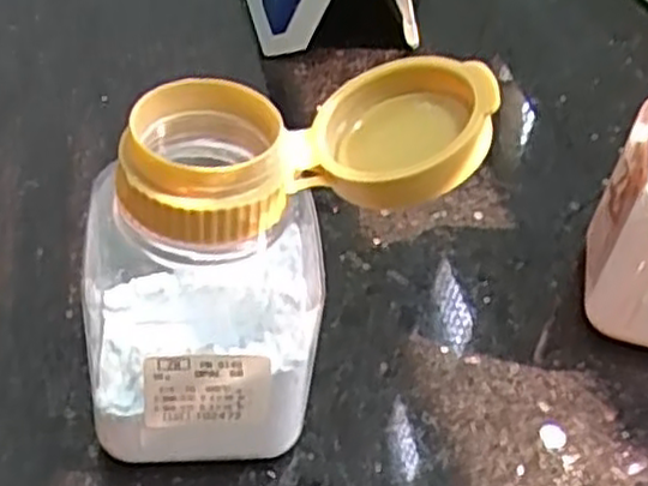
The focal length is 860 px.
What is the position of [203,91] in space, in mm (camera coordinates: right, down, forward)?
(-20, -26, 144)

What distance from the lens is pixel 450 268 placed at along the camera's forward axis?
8.58 inches

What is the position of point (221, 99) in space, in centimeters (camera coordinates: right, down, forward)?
(-1.8, -2.5, 14.6)

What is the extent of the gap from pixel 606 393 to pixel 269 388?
0.085 metres

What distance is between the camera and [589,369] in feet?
0.657

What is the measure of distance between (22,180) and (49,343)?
58 mm

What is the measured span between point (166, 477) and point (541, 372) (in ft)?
0.285

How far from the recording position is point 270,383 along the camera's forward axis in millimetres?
152

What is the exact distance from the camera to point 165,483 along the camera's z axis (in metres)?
0.167

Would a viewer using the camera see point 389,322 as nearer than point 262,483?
No

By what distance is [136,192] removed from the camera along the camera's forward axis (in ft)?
0.435

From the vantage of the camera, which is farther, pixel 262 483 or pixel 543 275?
pixel 543 275

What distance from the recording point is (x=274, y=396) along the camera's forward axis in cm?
15.5

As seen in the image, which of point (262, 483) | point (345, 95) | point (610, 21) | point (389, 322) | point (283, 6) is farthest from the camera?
point (610, 21)

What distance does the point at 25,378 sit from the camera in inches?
7.13

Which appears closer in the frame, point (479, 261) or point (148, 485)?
point (148, 485)

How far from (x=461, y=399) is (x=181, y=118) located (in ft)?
0.292

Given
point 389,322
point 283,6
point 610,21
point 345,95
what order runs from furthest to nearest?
point 610,21 → point 283,6 → point 389,322 → point 345,95

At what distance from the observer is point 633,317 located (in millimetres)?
199

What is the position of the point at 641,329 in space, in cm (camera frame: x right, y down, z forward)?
(7.2, 2.0, 20.1)

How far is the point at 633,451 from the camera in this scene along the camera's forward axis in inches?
7.33

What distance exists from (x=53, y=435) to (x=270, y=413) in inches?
1.85

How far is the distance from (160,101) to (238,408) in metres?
0.057
